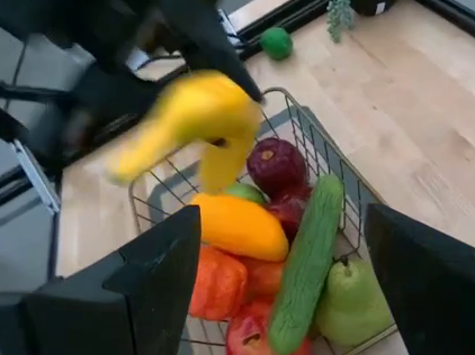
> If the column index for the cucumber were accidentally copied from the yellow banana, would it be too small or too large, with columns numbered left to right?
too small
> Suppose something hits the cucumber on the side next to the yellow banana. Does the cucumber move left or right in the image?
right
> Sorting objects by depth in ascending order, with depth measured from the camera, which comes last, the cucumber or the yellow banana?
the cucumber
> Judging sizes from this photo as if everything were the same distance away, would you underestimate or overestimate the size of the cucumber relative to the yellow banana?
underestimate
